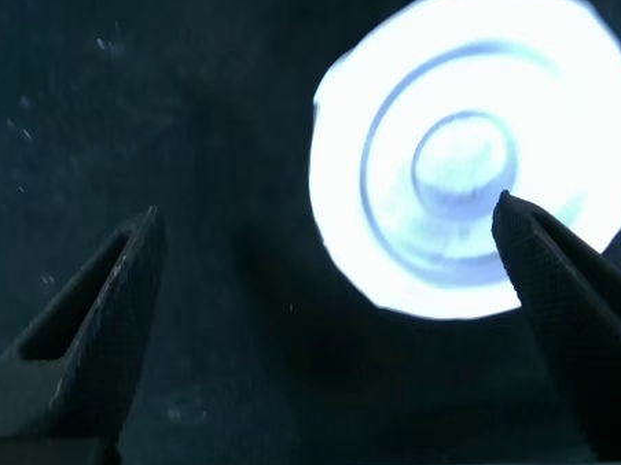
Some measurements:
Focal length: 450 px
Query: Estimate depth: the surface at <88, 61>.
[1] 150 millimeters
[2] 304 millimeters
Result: 1
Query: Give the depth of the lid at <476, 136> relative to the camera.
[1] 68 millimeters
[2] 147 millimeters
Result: 2
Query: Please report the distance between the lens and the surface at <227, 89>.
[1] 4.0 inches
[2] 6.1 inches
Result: 2
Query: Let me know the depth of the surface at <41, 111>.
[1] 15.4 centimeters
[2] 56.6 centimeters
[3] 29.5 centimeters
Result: 1
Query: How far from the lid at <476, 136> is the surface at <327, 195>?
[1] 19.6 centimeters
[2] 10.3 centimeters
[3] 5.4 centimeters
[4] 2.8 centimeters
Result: 3
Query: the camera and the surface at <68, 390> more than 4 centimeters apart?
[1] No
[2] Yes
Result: 2
